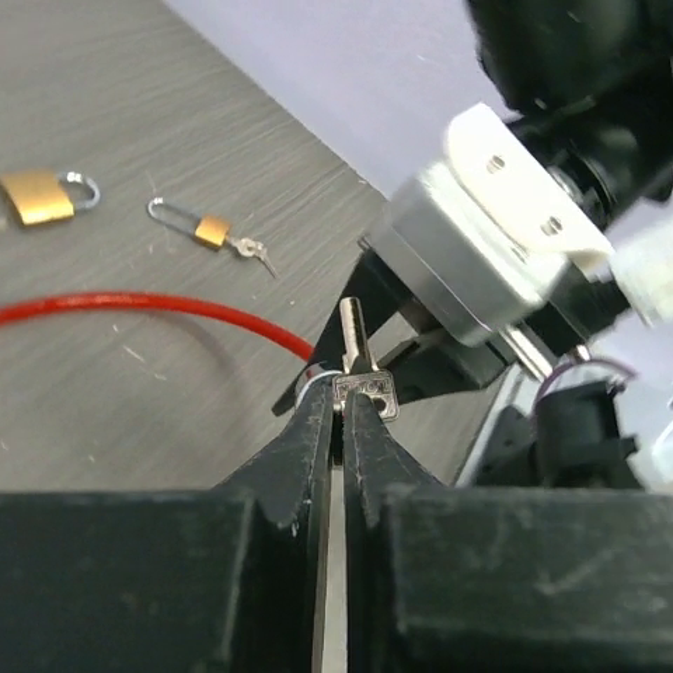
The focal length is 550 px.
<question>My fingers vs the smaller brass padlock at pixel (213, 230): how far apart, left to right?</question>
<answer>left 11.5 cm</answer>
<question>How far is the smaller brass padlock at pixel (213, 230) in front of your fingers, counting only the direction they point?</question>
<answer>30.9 cm</answer>
